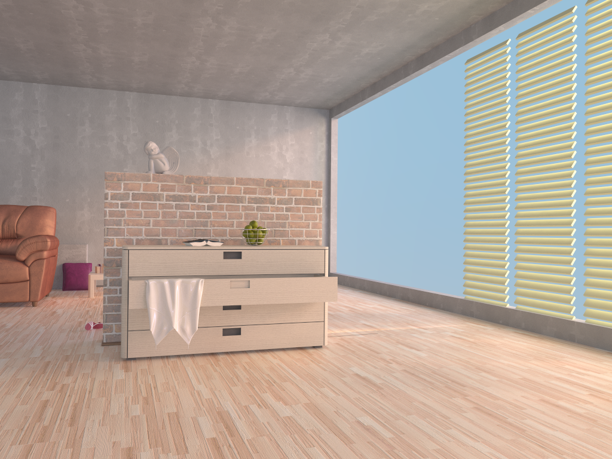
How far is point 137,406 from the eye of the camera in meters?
2.10

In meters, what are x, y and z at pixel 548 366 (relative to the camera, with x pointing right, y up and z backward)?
(1.29, -0.72, -2.81)

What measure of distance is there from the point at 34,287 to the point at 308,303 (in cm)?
298

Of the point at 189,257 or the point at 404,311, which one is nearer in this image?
the point at 189,257

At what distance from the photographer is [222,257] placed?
2988mm

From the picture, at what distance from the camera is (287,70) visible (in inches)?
228

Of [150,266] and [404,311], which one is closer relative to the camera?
[150,266]

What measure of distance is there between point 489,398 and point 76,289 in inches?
206

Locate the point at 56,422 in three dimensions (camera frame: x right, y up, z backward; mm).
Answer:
(-901, -698, -1913)

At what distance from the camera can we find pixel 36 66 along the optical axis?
18.8ft

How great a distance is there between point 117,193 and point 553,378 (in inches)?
103

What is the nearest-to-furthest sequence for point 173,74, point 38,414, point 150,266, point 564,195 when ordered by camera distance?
point 38,414 < point 150,266 < point 564,195 < point 173,74

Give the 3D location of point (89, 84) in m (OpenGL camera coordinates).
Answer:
(-2.62, 1.75, -6.42)

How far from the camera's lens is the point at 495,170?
4.22 metres

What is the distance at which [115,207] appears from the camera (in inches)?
127

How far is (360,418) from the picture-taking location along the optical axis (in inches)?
78.4

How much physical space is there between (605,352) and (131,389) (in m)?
2.68

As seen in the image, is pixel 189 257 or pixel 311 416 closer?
pixel 311 416

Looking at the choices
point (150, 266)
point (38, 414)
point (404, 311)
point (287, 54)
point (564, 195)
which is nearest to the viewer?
point (38, 414)

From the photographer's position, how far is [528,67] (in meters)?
3.89

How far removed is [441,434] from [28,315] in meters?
3.71

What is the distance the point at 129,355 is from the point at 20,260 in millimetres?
2582

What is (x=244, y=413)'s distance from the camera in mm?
2026
